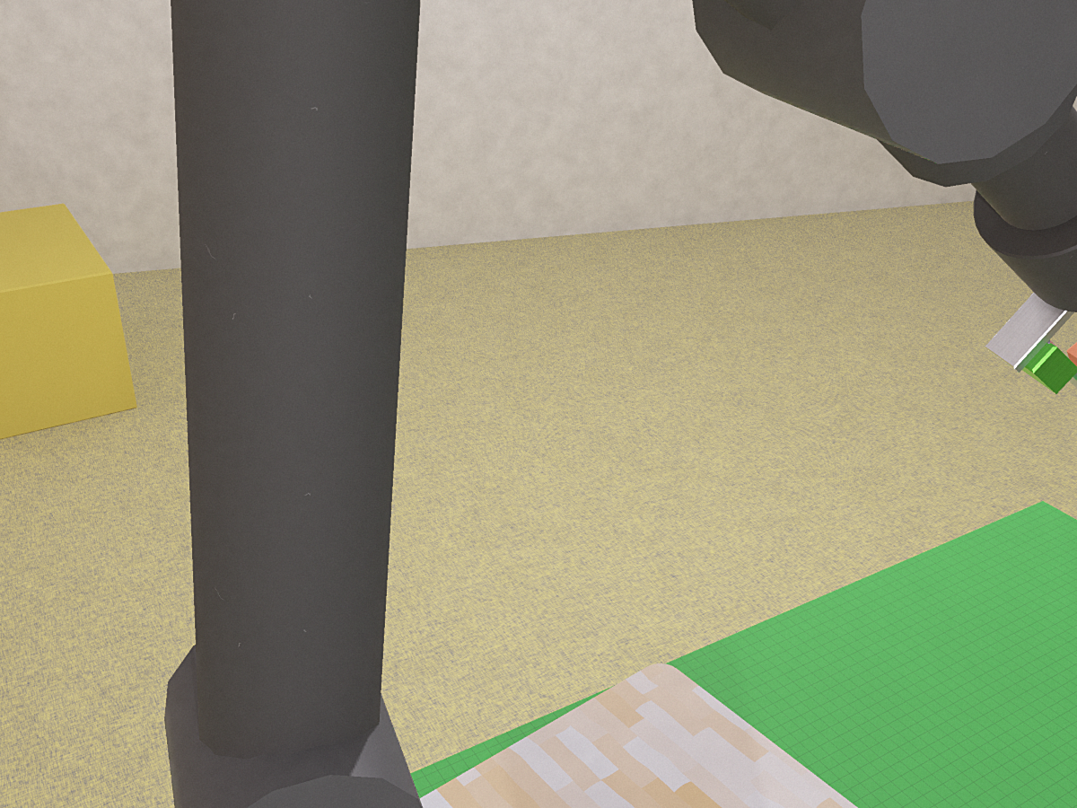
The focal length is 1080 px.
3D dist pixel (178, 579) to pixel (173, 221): 1.66 meters.
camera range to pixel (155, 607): 1.97 meters.
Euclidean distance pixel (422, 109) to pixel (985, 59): 3.24 meters.
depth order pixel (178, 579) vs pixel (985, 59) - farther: Pixel (178, 579).
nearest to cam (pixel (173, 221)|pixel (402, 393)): Pixel (402, 393).
